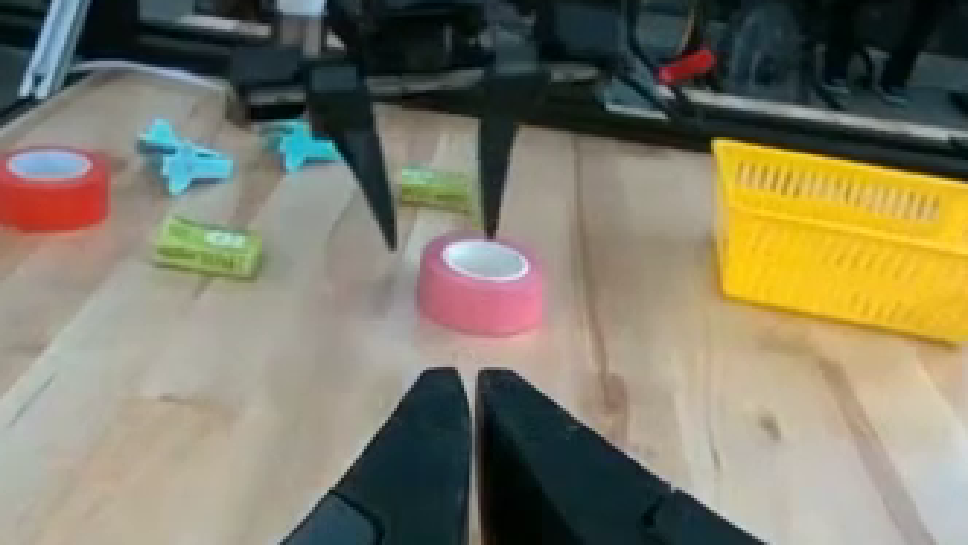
Operator: Could you tell me the width of the roll at pixel 482,281, in millimeters? Leave out the unit.
Robot: 59
Operator: What's the distance to the roll at pixel 482,281 from the camera position, in millimeters? Leave out the unit.
Robot: 439
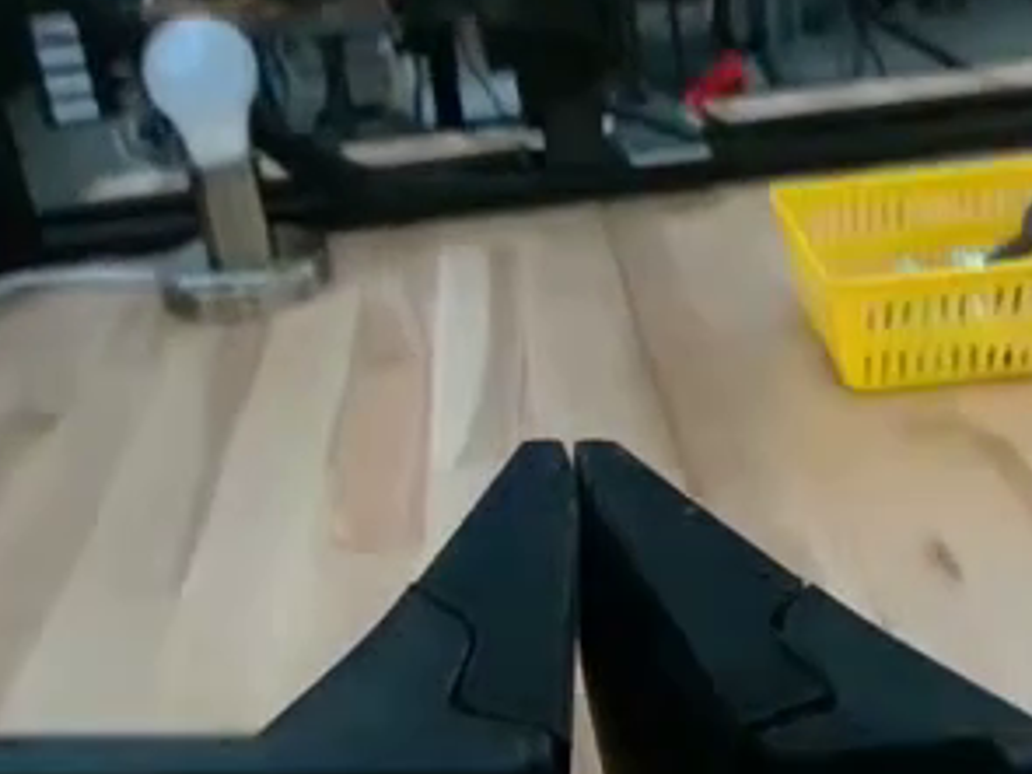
Operator: Could you tell me the width of the white bulb at pixel 197,57, in millimeters? Leave out the unit.
Robot: 54
Operator: What's the distance to the white bulb at pixel 197,57 from the camera position, in millimeters? Leave out the unit.
Robot: 585
